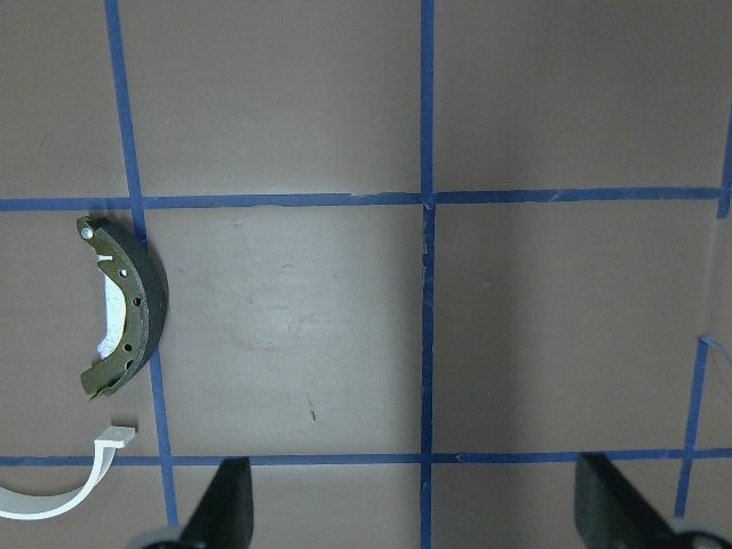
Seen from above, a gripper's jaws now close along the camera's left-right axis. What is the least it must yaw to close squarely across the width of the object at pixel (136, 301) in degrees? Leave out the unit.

2

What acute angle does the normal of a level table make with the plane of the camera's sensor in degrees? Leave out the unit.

77

